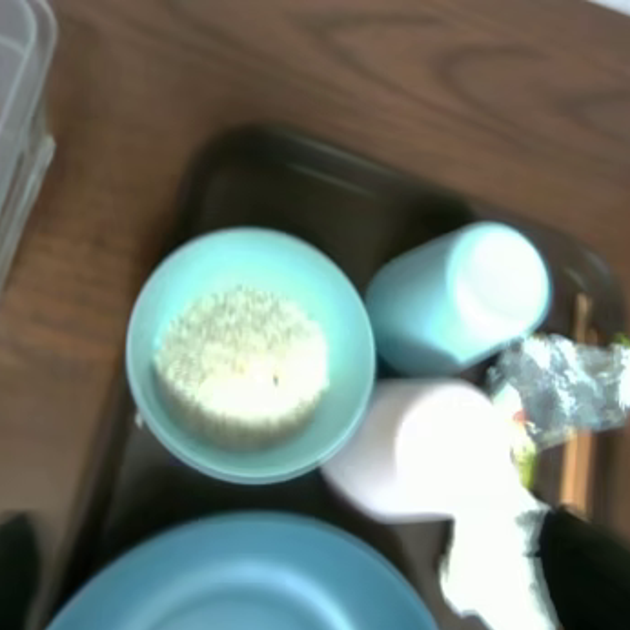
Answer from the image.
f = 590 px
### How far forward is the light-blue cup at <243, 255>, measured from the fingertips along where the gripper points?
8.5 in

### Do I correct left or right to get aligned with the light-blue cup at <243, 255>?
Left

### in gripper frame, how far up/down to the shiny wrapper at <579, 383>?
Down by 4.3 in

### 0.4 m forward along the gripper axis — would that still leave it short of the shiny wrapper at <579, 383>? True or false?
False

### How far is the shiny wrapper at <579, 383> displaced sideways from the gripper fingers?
Right by 6.7 in

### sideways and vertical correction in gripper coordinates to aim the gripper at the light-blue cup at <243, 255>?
Left by 0.9 in, then down by 1.1 in

